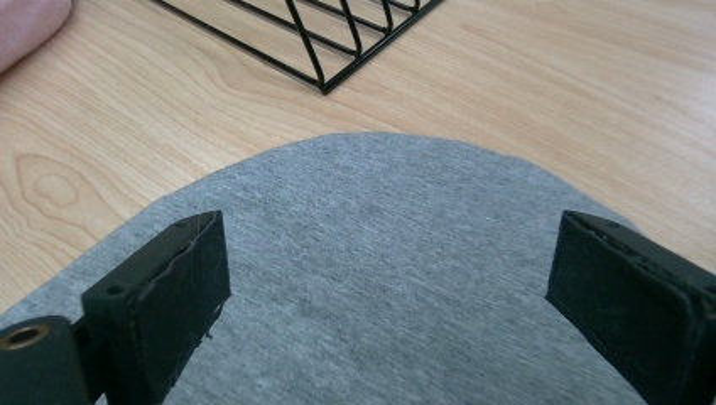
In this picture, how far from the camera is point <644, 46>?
I'd estimate 22.3 cm.

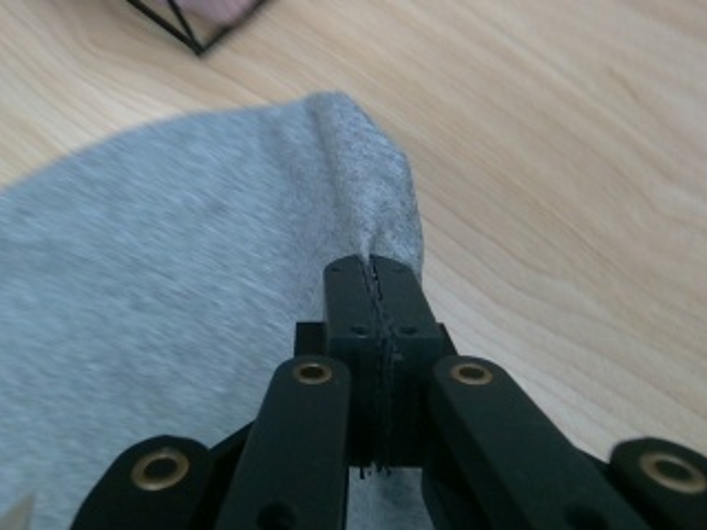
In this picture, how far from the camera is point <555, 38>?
I'd estimate 21.7 cm.

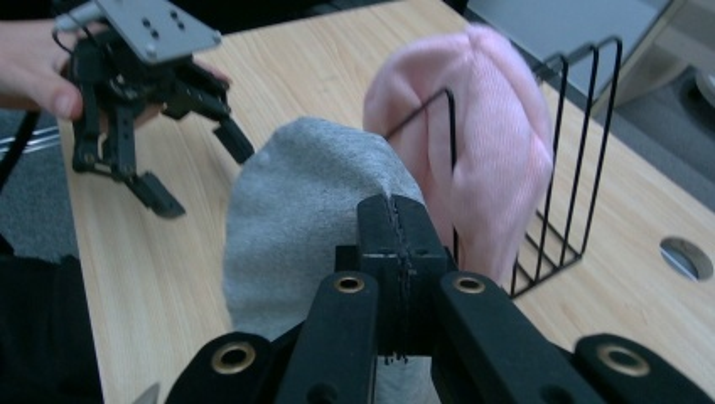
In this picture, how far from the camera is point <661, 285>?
I'd estimate 34.8 cm.

